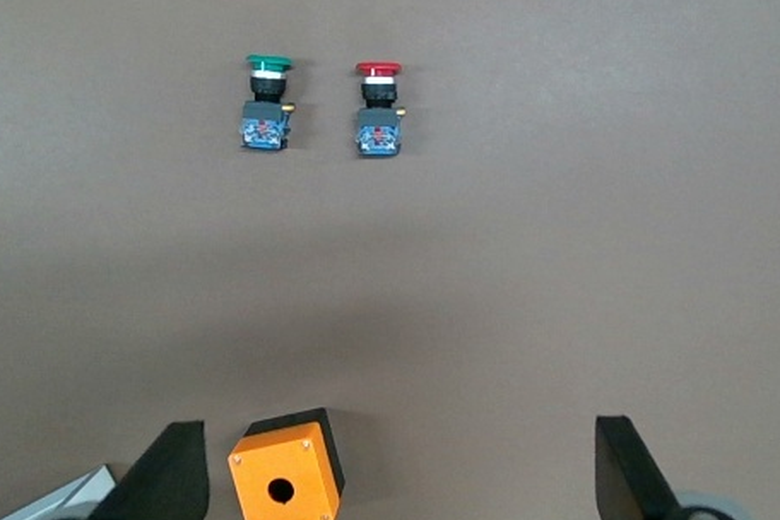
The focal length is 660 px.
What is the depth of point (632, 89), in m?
0.574
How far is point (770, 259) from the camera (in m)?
0.585
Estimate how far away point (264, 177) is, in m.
0.584
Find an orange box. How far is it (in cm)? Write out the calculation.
Pixel: (283, 464)
Endpoints: (235, 486), (339, 464)
Size in pixels = √((339 - 235)² + (486 - 464)²) = 106 px
Real size ≈ 8.8 cm
Depth = focal length × real size / size in pixels = 660 × 8.8 / 106 = 54.8 cm
